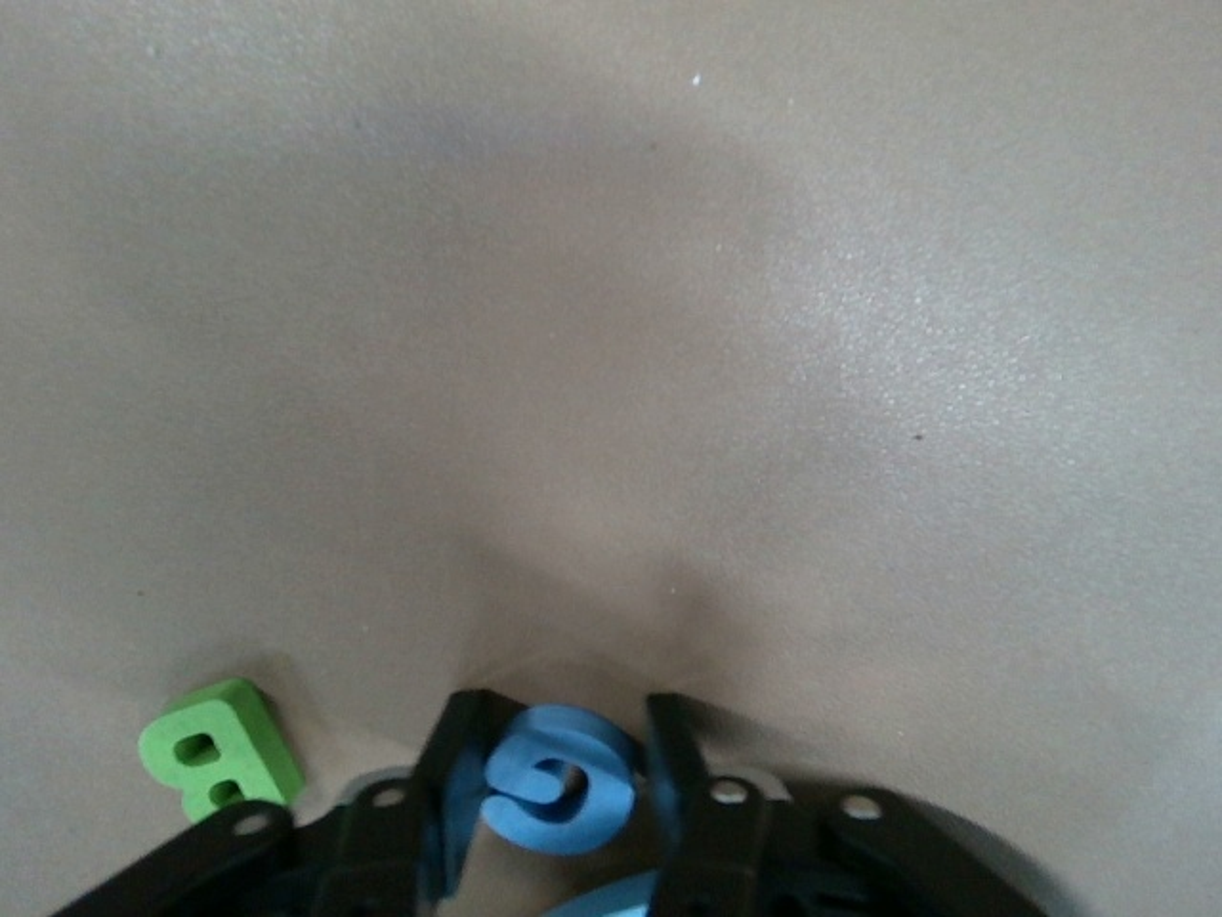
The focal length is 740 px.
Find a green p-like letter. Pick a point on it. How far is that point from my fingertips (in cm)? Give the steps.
Where the fingertips would meet: pixel (566, 730), depth ≈ 16.4 cm
Green p-like letter: pixel (214, 746), depth ≈ 15.9 cm
Ahead = object depth − fingertip depth = 15.9 − 16.4 = -0.5 cm
Right of the fingertips ≈ -7.6 cm
Down from the fingertips ≈ 0.2 cm
Straight-line distance = √(ahead² + right² + down²) = √((-0.5)² + (-7.6)² + 0.2²) = 7.6 cm
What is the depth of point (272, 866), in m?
0.105
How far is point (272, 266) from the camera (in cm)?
13.5
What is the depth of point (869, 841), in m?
0.101
